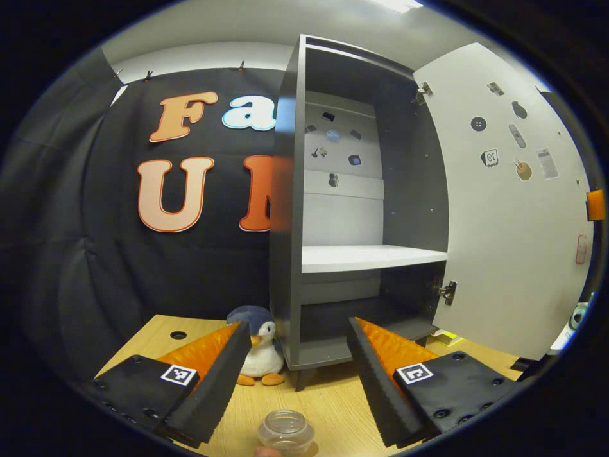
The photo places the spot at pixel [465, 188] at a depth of 33.2 cm.
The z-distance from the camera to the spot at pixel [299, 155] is 26.9 cm.
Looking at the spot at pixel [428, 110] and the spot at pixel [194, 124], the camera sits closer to the spot at pixel [428, 110].
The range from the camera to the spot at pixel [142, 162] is 59.6 cm.
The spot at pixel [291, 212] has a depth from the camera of 27.5 cm.
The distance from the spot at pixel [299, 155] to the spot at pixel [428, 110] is 45.4 cm.
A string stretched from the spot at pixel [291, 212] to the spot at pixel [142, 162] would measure 76.3 cm.
